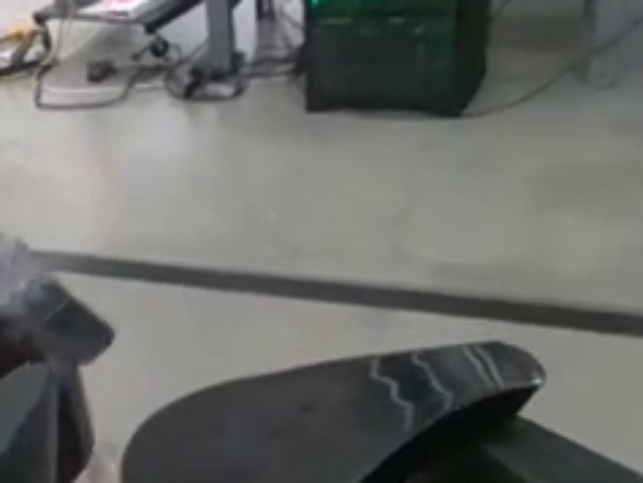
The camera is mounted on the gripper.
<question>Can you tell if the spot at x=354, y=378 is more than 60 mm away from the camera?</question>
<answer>Yes</answer>
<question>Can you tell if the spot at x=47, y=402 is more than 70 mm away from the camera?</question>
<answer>Yes</answer>
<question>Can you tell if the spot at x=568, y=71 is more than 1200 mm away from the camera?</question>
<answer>Yes</answer>
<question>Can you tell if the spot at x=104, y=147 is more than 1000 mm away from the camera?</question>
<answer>Yes</answer>
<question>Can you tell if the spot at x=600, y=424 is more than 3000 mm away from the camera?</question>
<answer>No</answer>
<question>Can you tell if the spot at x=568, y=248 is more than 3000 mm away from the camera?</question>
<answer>No</answer>
